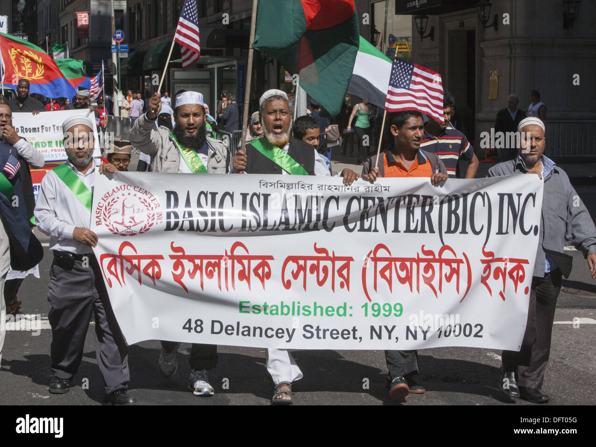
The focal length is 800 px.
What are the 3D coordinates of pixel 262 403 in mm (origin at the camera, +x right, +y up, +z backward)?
(-223, -1129, -5039)

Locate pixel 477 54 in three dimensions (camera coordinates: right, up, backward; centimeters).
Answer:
(456, 428, -2034)

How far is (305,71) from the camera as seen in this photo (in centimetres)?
589

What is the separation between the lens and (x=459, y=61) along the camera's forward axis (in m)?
21.7

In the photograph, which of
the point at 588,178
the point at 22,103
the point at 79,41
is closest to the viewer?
the point at 22,103

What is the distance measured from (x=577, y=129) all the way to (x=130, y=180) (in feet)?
51.8

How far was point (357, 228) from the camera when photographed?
5079 millimetres

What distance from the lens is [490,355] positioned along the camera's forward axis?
6.26m

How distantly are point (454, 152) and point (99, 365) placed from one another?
3.55 metres

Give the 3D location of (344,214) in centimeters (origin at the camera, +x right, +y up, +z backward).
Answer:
(30, 6, -508)

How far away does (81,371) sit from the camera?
5.74 metres

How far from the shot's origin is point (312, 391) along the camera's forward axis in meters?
5.32

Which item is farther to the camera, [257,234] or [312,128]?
[312,128]

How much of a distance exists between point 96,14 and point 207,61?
46222 mm

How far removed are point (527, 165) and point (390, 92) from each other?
3.36 ft

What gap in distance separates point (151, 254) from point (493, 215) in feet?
7.11

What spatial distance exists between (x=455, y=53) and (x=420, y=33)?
1237 mm

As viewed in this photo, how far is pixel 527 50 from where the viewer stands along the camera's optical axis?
1903 cm

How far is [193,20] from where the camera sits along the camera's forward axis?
644 centimetres

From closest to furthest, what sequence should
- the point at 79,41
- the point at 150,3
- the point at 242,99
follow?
the point at 242,99 → the point at 150,3 → the point at 79,41

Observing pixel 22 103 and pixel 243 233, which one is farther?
pixel 22 103

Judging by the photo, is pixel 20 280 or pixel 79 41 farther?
pixel 79 41

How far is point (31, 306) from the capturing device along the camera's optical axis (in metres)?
7.66
